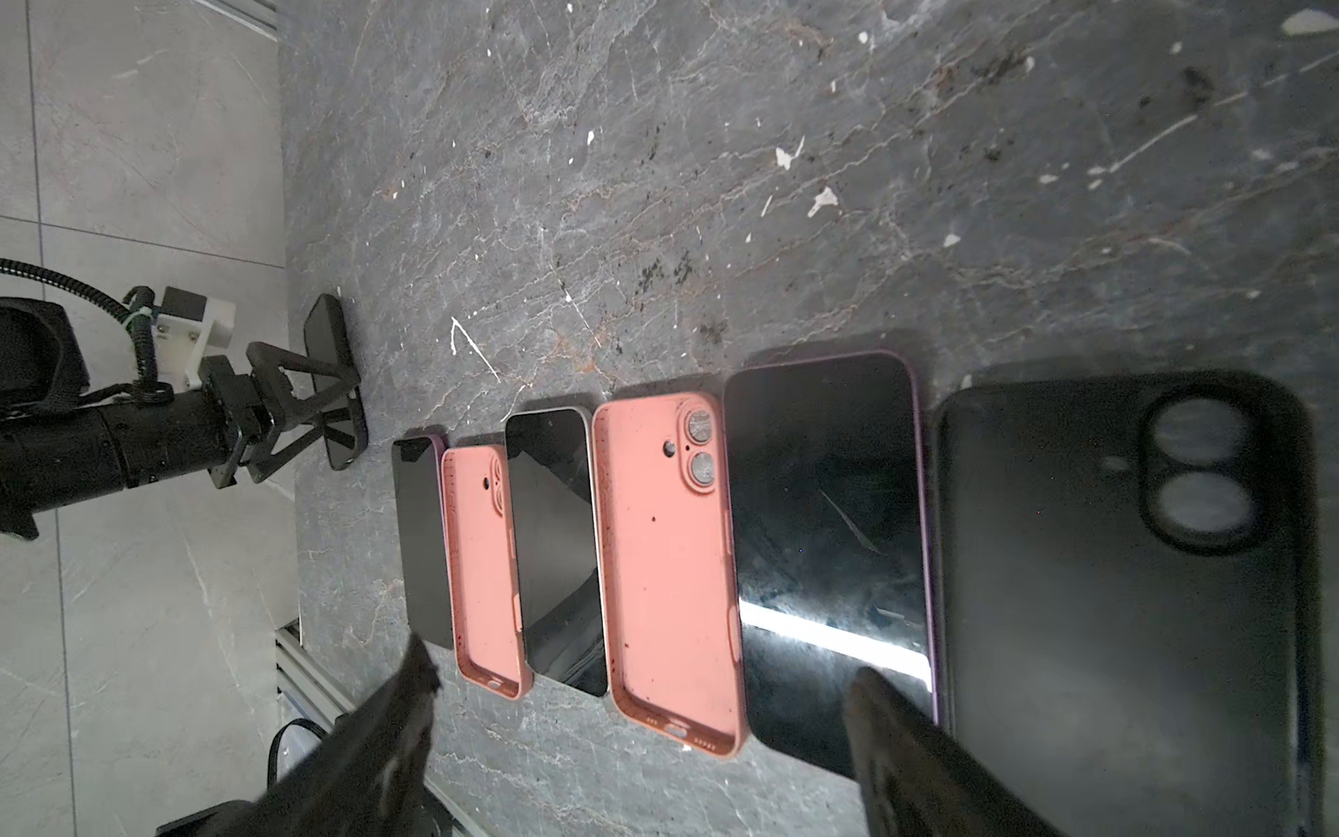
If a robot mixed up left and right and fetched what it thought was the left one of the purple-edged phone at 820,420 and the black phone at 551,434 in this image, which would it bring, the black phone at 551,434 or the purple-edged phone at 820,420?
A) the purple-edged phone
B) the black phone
A)
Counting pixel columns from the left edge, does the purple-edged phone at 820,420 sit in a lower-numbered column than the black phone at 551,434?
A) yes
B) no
B)
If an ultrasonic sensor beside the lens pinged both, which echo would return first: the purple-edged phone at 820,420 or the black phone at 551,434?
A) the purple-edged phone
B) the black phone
A)
